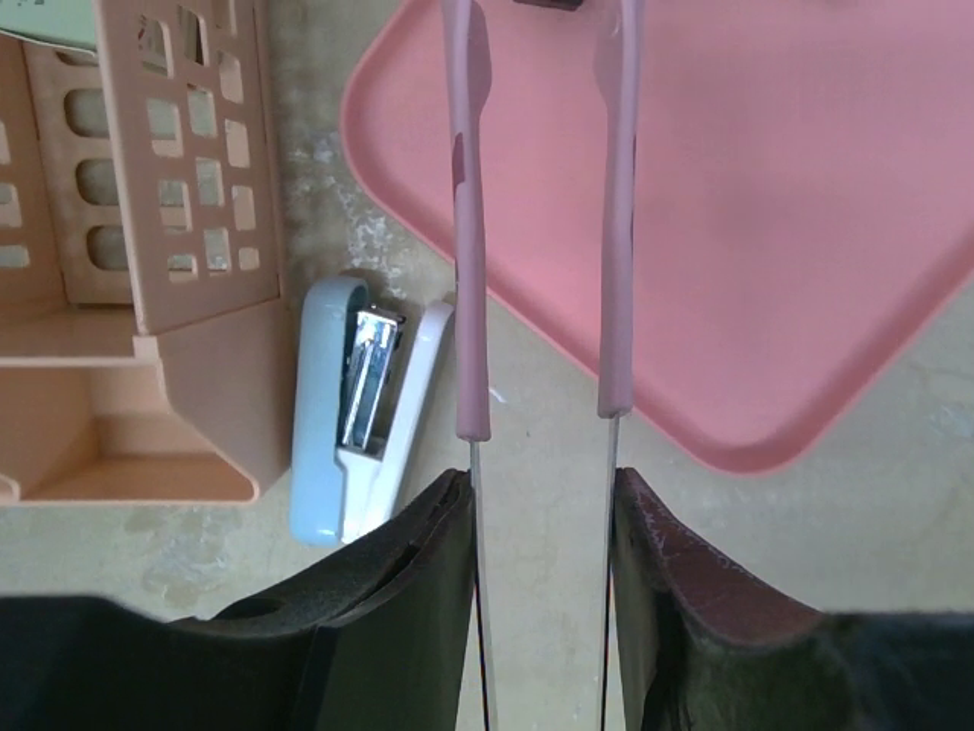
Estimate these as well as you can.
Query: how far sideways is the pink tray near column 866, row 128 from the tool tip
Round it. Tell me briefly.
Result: Should be 12 cm to the right.
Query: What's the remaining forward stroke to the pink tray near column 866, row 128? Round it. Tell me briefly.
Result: Around 15 cm forward.
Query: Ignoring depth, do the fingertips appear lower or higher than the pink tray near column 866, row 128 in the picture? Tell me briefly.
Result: The fingertips are lower in the picture.
